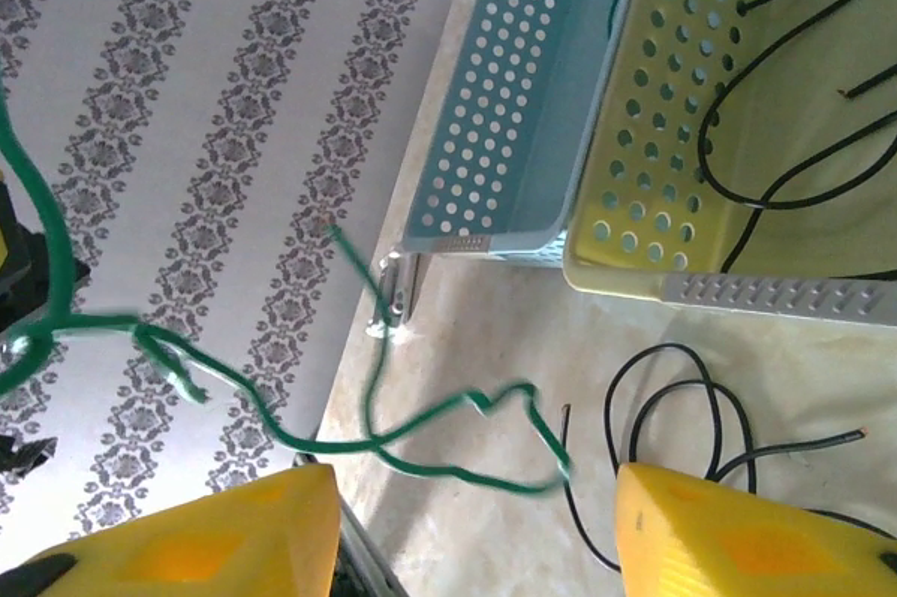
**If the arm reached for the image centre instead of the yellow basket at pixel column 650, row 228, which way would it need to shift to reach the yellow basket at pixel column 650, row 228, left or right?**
Right

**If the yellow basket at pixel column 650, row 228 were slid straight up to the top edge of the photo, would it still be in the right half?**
Yes

